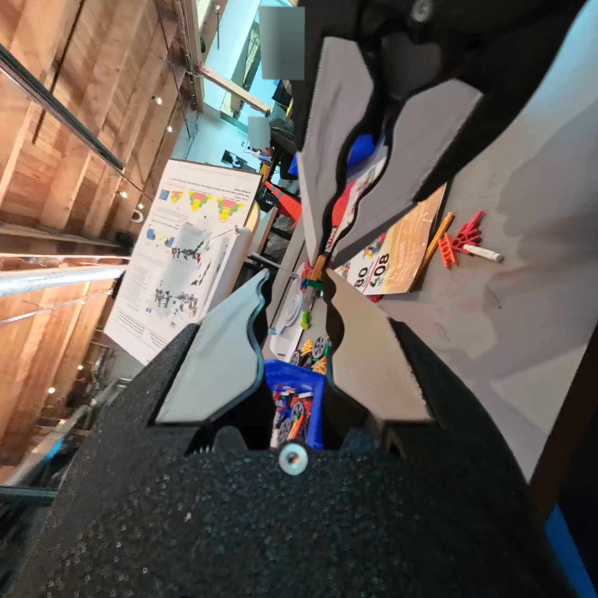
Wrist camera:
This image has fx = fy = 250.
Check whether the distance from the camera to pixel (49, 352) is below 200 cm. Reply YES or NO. NO
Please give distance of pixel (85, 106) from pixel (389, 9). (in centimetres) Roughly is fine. 553 cm
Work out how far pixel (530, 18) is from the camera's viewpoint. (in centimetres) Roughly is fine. 8 cm
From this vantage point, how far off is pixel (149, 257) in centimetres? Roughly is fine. 56 cm
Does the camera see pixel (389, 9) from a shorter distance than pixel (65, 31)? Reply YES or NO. YES
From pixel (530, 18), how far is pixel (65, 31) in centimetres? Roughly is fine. 513 cm
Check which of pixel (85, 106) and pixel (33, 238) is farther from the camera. pixel (85, 106)
